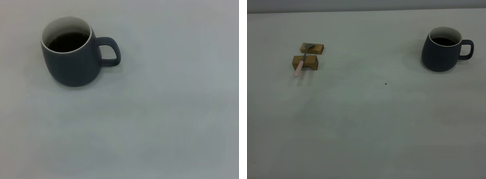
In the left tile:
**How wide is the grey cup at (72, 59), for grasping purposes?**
About 9.9 cm

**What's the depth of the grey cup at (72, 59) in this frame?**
About 51.6 cm

